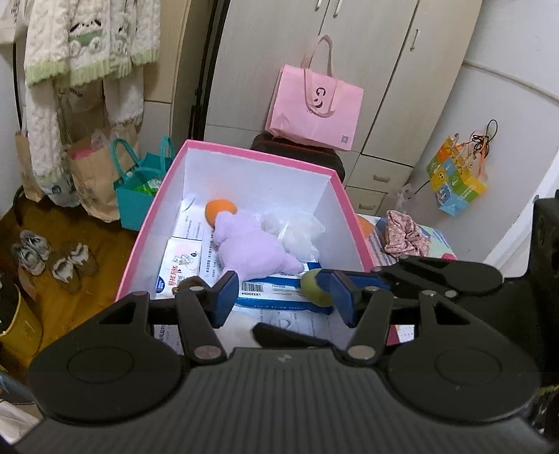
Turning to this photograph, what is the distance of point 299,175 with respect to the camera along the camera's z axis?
351 mm

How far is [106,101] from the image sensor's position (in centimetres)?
80.5

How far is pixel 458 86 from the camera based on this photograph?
3.019 feet

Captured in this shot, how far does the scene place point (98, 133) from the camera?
828mm

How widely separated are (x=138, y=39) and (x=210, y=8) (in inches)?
17.07

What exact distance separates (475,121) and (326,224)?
102.1 cm

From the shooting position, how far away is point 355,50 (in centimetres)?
81.5

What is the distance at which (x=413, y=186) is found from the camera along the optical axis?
126.4 cm

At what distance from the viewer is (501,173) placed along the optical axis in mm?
692

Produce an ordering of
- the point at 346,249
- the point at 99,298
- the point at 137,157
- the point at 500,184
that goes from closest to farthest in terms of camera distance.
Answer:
the point at 346,249
the point at 500,184
the point at 99,298
the point at 137,157

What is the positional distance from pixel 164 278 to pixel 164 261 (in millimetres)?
23

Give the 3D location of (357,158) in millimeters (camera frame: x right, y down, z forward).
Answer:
(368, -323, 1169)

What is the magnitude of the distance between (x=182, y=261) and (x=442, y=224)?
1.108 m

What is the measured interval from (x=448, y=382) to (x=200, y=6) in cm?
127.3

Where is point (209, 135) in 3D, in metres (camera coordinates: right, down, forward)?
(-0.289, -0.375, 1.007)

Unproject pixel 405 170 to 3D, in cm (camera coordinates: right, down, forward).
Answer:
(66.6, -29.3, 124.5)

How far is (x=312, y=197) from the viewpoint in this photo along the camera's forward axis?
37.7cm

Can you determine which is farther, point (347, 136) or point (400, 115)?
point (400, 115)

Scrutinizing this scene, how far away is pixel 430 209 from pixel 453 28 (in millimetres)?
891

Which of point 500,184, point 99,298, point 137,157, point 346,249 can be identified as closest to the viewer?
point 346,249

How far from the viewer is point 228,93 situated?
895 millimetres

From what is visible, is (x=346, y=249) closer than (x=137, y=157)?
Yes
